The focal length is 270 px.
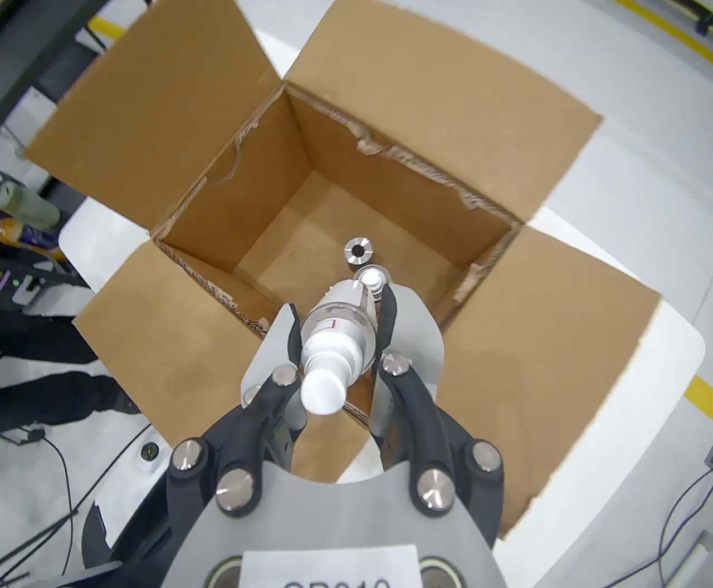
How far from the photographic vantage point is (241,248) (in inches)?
16.51

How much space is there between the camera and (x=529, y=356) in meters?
0.22

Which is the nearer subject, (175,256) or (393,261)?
(175,256)

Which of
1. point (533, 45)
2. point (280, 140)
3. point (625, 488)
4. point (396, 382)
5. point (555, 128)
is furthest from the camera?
point (533, 45)

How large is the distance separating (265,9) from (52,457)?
2.39m

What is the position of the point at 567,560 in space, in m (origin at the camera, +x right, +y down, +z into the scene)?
(0.725, 0.861, 0.771)

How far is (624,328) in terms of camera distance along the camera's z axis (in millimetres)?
206

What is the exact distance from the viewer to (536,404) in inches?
8.23

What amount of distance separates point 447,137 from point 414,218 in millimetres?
118

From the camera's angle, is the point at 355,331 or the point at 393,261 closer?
the point at 355,331

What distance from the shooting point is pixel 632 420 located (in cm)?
33.8

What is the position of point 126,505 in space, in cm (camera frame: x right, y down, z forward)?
(-53.1, 51.6, 62.3)

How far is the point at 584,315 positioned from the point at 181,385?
0.36 m

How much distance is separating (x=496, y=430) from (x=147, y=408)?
0.988 feet

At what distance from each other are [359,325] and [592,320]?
231 millimetres

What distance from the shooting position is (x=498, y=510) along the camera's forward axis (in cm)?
6.2

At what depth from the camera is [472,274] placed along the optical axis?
0.25 meters

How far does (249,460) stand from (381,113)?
31.9 centimetres

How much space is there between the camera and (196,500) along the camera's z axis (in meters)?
0.06

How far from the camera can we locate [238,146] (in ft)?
1.00

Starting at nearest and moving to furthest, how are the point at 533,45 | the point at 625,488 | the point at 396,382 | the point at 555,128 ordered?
1. the point at 396,382
2. the point at 555,128
3. the point at 625,488
4. the point at 533,45

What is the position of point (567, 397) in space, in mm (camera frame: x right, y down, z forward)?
(178, 83, 205)

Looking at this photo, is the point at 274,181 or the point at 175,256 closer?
the point at 175,256
